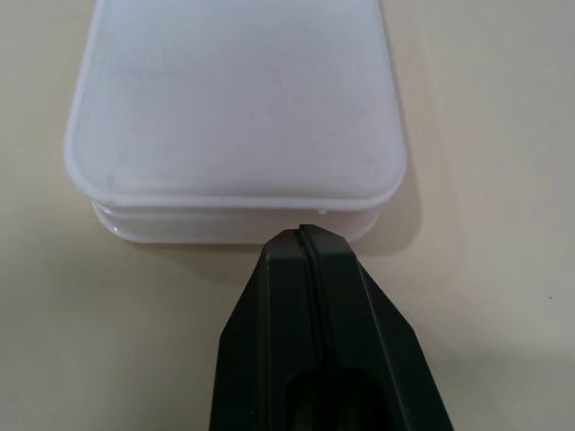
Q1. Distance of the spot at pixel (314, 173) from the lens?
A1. 3.7 inches

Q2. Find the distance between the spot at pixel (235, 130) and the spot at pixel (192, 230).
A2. 1.1 inches

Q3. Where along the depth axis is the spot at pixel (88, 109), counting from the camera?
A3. 3.8 inches

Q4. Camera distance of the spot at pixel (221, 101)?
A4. 3.8 inches

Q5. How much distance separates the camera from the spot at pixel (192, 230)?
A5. 4.0 inches

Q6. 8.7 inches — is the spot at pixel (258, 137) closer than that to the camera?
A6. yep

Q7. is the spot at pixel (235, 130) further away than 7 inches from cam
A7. nope

